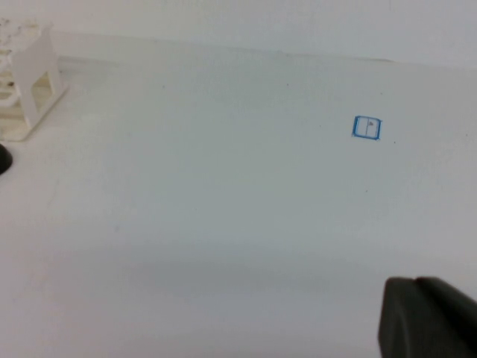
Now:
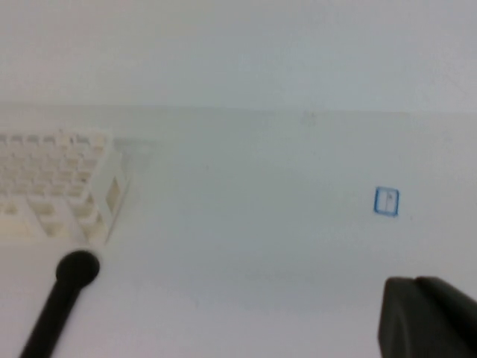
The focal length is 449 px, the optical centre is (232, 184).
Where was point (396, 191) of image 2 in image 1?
[378, 119]
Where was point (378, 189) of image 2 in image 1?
[357, 117]
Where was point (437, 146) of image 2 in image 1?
[419, 86]
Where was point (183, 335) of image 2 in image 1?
[112, 238]
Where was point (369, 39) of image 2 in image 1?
out of view
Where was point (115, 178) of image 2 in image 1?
[47, 73]
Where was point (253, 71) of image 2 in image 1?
out of view
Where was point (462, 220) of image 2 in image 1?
[451, 149]
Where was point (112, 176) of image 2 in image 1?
[44, 67]
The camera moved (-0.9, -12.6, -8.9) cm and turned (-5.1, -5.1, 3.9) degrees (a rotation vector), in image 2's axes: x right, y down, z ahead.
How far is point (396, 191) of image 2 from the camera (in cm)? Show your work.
In image 1: (378, 119)
Lens distortion: small
With the camera's turn undone = (378, 119) rotated by (5.1, 5.1, -3.9) degrees = (420, 63)
Parallax in y = 63 - 191 = -128 px
Pixels from centre = 63 - 184 = -121 px
Depth = (focal length * move down - pixels from centre * move ahead) / parallax = (449 * (-12.6) - (-121) * (-8.9)) / (-128) = (-5657.4 - 1076.9) / (-128) = -6734.3 / (-128) = 52.6 cm
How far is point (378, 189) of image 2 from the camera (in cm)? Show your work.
In image 1: (357, 117)
Lens distortion: small
With the camera's turn undone = (357, 117) rotated by (5.1, 5.1, -3.9) degrees = (398, 63)
Parallax in y = 63 - 189 = -126 px
Pixels from centre = 63 - 184 = -121 px
Depth = (focal length * move down - pixels from centre * move ahead) / parallax = (449 * (-12.6) - (-121) * (-8.9)) / (-126) = (-5657.4 - 1076.9) / (-126) = -6734.3 / (-126) = 53.4 cm
